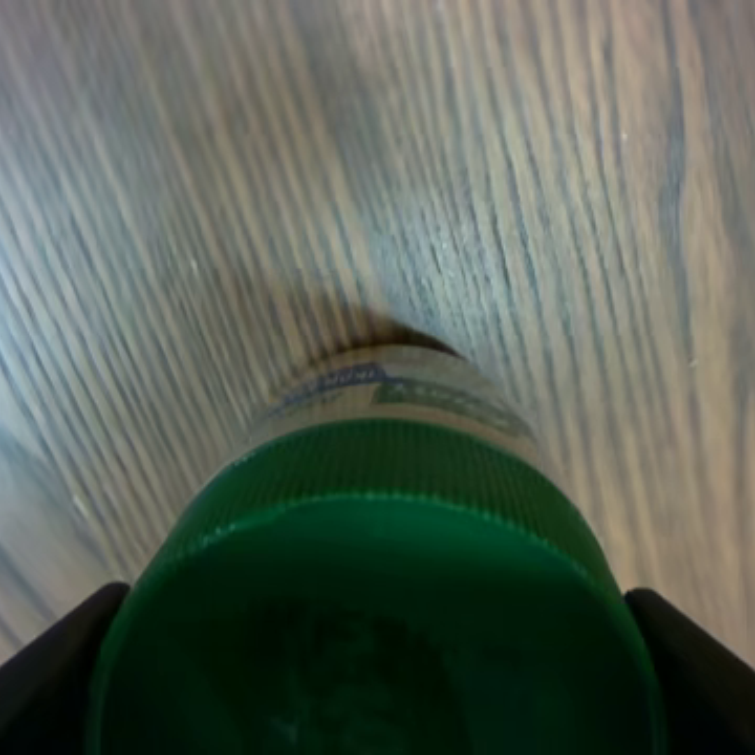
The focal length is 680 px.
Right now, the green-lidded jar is 26 mm from the gripper tips.
